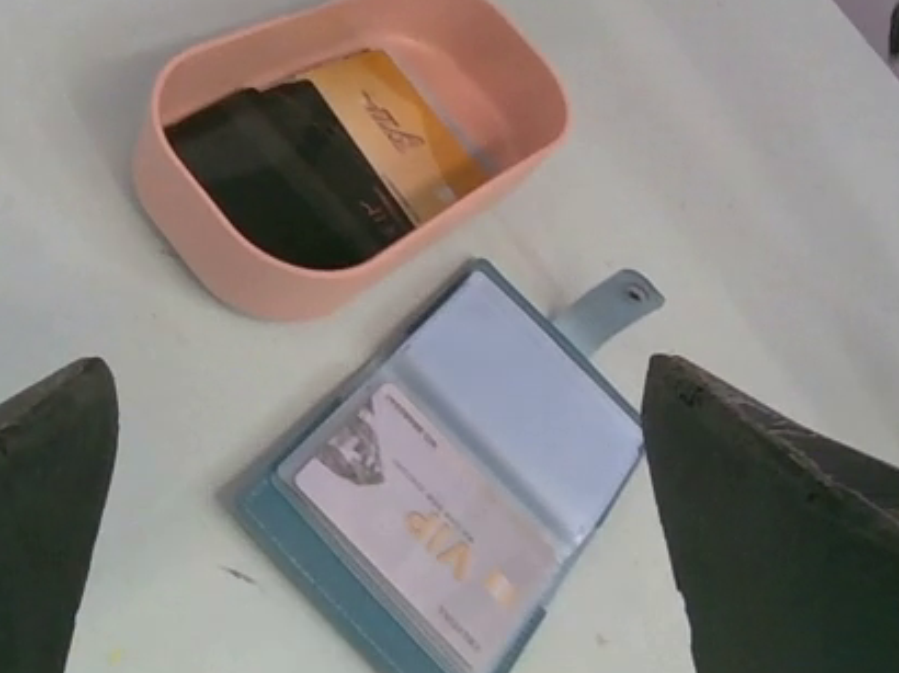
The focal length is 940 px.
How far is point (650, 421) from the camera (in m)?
0.147
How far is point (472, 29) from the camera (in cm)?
43.3
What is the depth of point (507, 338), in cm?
37.1
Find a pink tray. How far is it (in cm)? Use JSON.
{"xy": [419, 16], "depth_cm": 43.1}
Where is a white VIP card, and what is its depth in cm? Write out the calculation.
Location: (457, 549)
Opposite edges: (343, 420), (521, 625)
Apparent size = √((521 - 343)² + (625 - 420)²) = 271 px
Real size ≈ 9.0 cm
Depth = focal length · real size / apparent size = 940 · 9.0 / 271 = 31.2 cm
